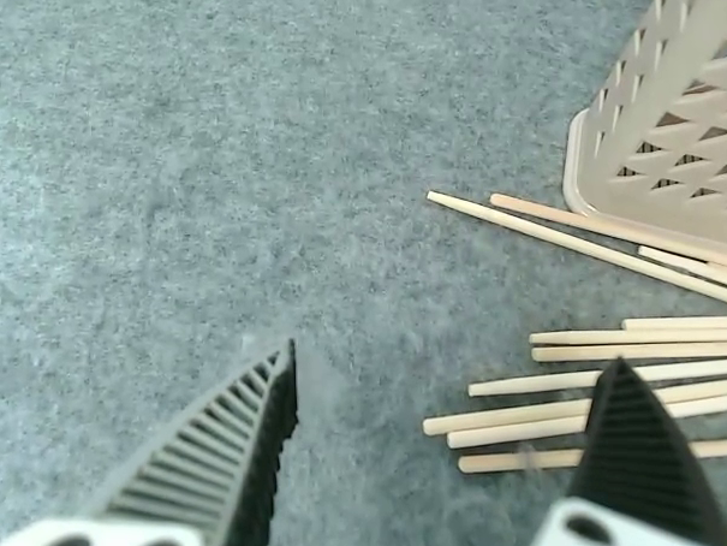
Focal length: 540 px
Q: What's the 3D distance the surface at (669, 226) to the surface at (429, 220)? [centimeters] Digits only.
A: 9.6
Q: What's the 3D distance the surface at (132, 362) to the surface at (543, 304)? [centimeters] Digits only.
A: 15.1
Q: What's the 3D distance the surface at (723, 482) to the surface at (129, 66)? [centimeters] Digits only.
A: 28.2
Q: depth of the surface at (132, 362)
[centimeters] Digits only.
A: 19.3
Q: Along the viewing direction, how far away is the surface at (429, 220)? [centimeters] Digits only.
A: 21.5
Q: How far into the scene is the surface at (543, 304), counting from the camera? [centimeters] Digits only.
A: 20.2
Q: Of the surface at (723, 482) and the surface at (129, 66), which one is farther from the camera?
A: surface at (129, 66)
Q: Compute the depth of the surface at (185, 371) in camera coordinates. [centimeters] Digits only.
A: 19.2
